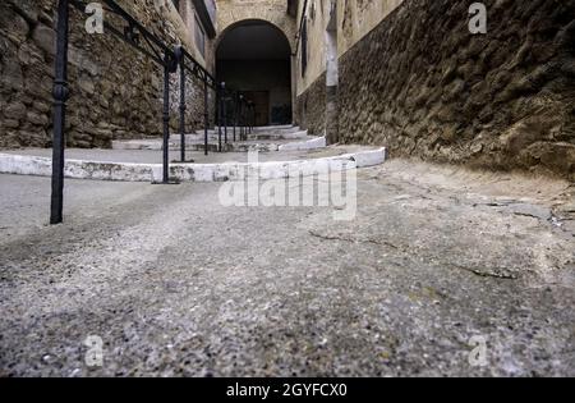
Could you estimate how far the railing post at pixel (166, 118) is from the camera? Tell me briefly. Answer: The camera is 270 cm from the railing post at pixel (166, 118).
Along the optical axis, what's the offset from the spot at (321, 342) to the spot at (27, 87)? Tell me briefly. Answer: Roughly 201 cm farther from the camera.
I need to know if the spot at (543, 87) is closer than 360 cm to the camera. (yes/no) Answer: yes
Range to the spot at (567, 152)? Tell me briefly. Answer: The depth is 186 cm.
Give me the direct distance from the spot at (567, 152) to the railing post at pixel (166, 118). Tell me briefly. Answer: The distance is about 232 cm.
What is the true 3D distance from the spot at (543, 87) to the spot at (321, 342)? Tell me briefly. Answer: Best guess: 165 cm.
